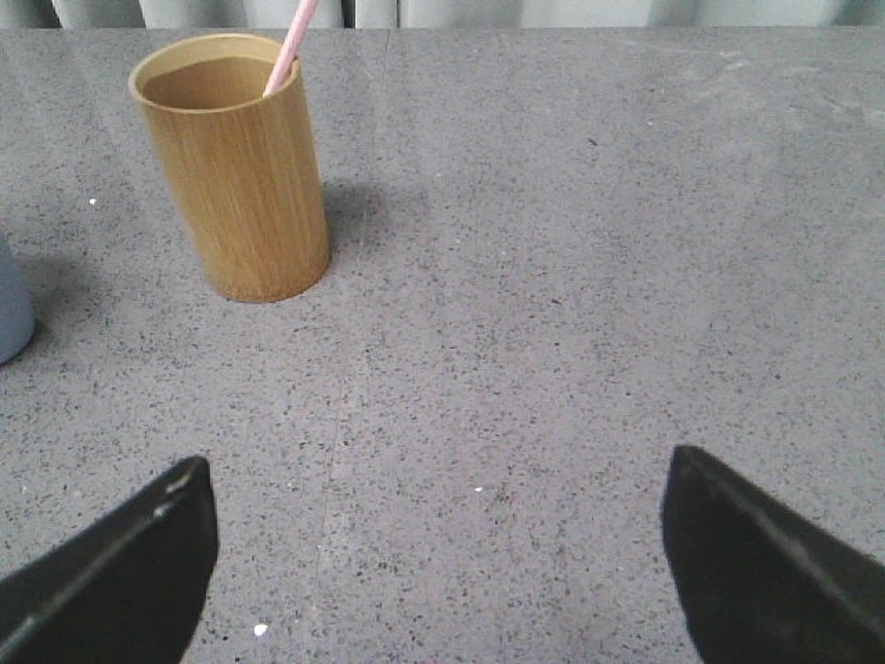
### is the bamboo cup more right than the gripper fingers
No.

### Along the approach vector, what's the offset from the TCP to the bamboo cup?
0.236 m.

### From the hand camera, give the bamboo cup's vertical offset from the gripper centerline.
Up 0.031 m.

